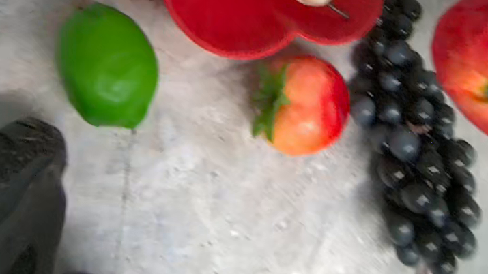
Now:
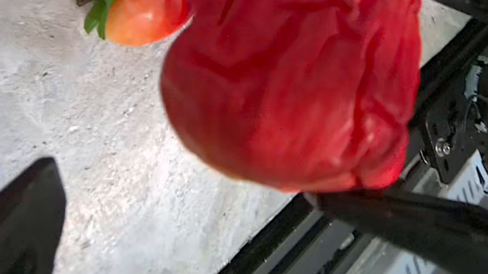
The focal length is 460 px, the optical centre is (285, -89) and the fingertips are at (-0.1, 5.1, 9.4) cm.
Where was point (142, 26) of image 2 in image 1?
[303, 135]
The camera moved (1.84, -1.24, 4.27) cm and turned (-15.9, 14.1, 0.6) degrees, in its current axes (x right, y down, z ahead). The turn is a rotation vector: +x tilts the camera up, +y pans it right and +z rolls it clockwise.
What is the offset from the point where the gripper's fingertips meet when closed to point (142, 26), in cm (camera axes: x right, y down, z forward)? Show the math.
Same point in image 1: (303, 135)
Lens distortion: small
Corrected for the turn = (303, 135) rotated by (15.9, -14.1, -0.6) degrees = (193, -5)
Parallax in x = 193 - 142 = 51 px
Pixels from centre = 193 - 285 = -92 px
Depth = (focal length × move right - pixels from centre × move ahead) / parallax = (460 × 1.84 - (-92) × 4.27) / 51 = (846.4 - (-392.84)) / 51 = 1239.24 / 51 = 24.3 cm
Right of the camera ≈ -7.5 cm
Down from the camera ≈ 5.7 cm
Offset = (right, down, depth) - fingertips = (-7.5, 5.7, 24.3) - (-0.1, 5.1, 9.4) = (-7.4, 0.6, 14.9) cm
Between the fingers? no
